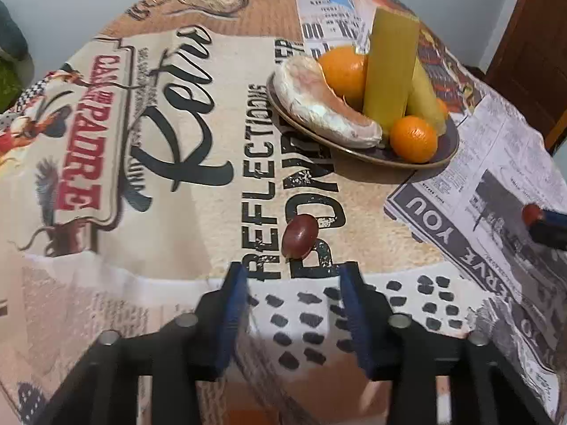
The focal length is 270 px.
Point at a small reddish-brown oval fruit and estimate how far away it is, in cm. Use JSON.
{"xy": [300, 235], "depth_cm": 15.7}
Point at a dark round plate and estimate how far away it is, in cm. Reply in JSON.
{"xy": [448, 142], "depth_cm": 21.9}
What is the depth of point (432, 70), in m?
0.335
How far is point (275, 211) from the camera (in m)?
0.179
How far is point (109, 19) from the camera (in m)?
0.803
